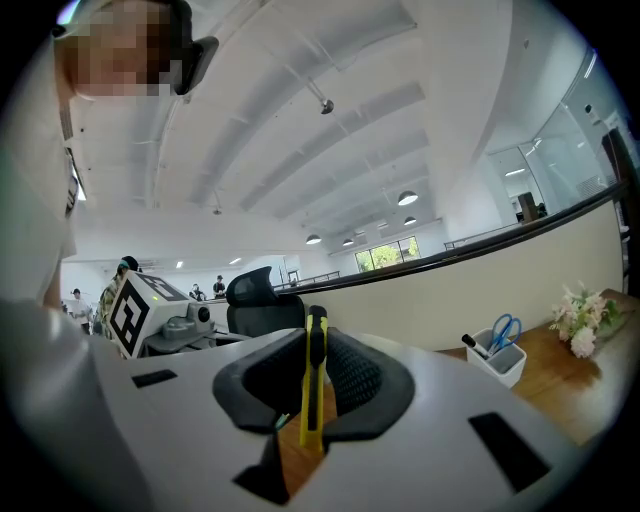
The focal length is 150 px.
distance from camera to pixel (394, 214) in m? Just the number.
5.69
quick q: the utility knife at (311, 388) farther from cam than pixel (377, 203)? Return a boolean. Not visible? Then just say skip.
False
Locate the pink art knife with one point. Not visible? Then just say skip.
skip
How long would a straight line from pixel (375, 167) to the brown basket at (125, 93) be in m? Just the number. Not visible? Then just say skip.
skip
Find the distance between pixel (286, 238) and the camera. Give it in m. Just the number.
5.58
